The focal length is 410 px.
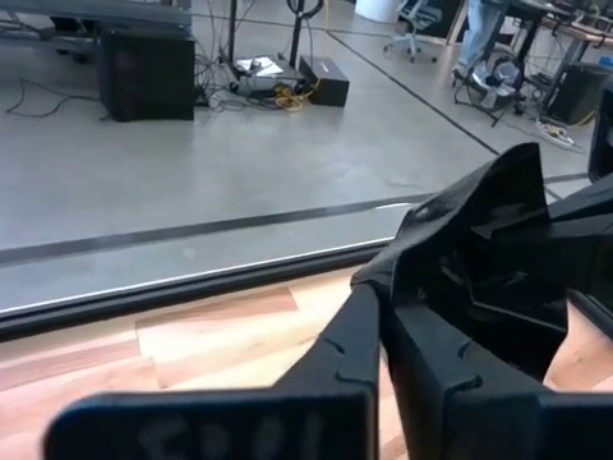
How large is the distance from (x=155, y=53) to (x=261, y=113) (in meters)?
0.83

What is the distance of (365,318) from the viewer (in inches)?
3.29

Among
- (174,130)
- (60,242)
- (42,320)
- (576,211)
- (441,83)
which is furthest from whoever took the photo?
(441,83)

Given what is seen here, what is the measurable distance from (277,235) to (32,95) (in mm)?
1811

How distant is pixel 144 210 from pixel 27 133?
882 millimetres

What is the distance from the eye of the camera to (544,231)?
0.470ft

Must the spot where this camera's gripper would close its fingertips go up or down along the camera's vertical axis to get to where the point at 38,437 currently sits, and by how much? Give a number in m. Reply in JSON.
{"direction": "down", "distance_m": 0.145}

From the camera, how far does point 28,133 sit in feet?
7.55

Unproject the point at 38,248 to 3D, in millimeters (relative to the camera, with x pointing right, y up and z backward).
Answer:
(-1018, -72, -1686)

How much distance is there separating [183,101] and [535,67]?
3586 millimetres

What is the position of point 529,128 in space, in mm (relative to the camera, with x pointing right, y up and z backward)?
(2221, 1015, -3910)

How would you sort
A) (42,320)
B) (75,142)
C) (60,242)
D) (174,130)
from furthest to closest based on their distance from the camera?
(174,130) > (75,142) > (60,242) > (42,320)

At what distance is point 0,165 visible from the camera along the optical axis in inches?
80.82

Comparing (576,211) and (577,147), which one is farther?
(577,147)

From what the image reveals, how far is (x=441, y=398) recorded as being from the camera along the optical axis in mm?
61

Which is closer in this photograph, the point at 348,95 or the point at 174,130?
the point at 174,130

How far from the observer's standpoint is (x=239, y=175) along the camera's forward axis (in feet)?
7.71

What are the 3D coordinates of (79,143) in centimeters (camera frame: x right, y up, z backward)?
(-119.1, 45.6, -231.5)

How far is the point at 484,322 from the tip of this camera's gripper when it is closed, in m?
0.06

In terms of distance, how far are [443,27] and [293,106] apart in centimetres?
268.5

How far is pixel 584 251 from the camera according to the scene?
136 mm

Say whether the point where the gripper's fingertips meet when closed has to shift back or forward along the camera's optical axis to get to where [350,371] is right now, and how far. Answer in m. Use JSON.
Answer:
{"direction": "back", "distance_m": 0.044}

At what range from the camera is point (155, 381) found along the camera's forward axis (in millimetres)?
396

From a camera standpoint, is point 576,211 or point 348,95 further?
point 348,95

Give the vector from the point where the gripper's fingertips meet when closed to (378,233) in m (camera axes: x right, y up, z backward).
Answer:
(0.356, 0.003, -2.018)

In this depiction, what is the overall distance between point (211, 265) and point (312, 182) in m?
0.90

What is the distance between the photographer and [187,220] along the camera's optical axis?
196.8cm
